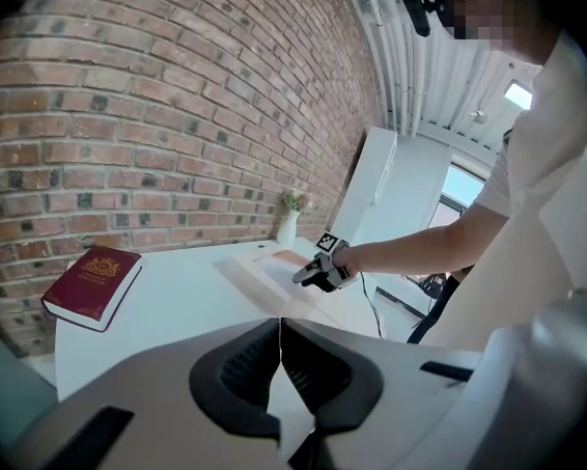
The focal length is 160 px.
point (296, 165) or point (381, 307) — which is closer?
point (296, 165)

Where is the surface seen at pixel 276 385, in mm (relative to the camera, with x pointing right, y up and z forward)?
(-28, -284, 222)

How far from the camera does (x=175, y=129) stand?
1.089ft

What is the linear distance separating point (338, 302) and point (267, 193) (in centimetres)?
59.1

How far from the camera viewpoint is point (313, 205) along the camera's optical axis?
1256mm

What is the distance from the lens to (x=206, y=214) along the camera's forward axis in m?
0.542

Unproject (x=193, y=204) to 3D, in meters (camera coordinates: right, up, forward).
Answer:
(-0.346, 0.109, 0.482)

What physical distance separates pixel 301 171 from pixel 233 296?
78.8 centimetres

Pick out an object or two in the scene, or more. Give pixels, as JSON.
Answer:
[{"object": "dark red passport-like booklet", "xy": [90, 285]}]

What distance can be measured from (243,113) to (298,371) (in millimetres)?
680

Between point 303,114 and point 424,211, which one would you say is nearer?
point 303,114

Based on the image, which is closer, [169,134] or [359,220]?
[169,134]

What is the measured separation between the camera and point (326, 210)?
152.3cm

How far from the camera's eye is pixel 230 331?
0.265 feet

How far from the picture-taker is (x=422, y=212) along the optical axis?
2.226 m

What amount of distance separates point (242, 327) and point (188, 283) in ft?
1.286

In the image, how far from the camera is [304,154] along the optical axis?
2.829 ft

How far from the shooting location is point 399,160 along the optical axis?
230.6 centimetres
